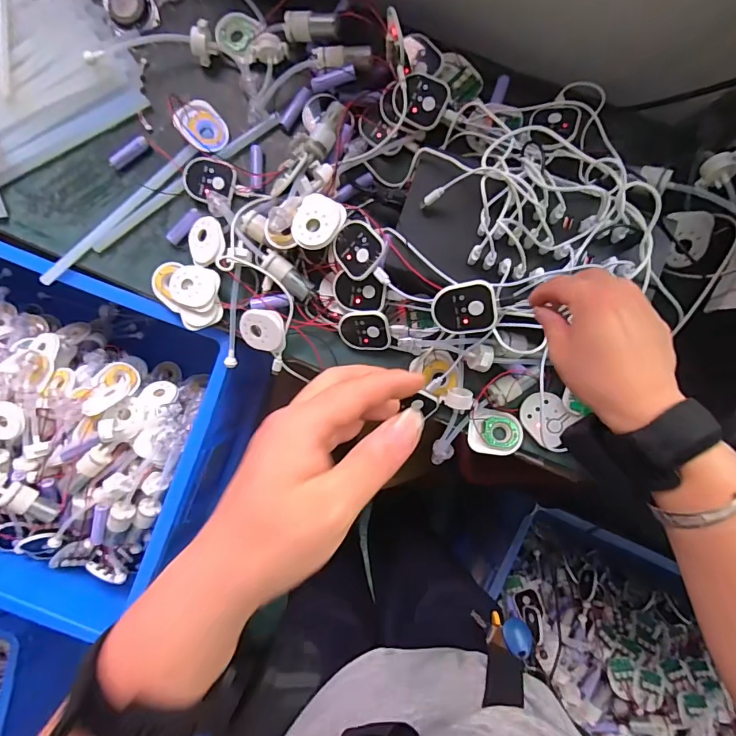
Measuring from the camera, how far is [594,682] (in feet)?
2.41

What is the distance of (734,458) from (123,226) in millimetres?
608

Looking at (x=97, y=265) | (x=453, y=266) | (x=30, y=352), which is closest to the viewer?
(x=453, y=266)

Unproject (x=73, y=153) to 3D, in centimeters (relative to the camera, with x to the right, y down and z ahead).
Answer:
(-35.7, -26.0, 51.8)

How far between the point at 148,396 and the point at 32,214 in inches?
10.25

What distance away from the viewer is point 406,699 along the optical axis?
1.087 ft

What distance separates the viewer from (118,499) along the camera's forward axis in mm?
517

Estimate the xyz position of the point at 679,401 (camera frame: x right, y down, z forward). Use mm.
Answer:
(184, 20, 253)

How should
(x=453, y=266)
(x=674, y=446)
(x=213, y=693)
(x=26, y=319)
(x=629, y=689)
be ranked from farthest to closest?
1. (x=629, y=689)
2. (x=26, y=319)
3. (x=453, y=266)
4. (x=674, y=446)
5. (x=213, y=693)

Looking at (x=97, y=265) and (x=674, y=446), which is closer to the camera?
(x=674, y=446)

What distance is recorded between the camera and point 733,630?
228mm

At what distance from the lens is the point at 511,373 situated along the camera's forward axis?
1.507ft

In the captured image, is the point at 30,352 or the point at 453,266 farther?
the point at 30,352

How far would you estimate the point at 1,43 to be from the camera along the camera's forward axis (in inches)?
18.96

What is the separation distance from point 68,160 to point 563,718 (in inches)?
30.04

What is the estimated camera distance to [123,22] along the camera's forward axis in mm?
501

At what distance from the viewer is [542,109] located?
46.8cm

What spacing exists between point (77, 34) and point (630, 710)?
1.25 metres

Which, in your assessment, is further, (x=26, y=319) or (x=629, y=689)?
(x=629, y=689)

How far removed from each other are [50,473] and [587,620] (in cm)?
88.6

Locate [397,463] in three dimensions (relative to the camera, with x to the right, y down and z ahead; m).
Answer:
(0.012, 0.040, 0.180)

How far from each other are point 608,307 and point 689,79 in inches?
14.16

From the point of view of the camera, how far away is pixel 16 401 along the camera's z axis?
1.745 feet
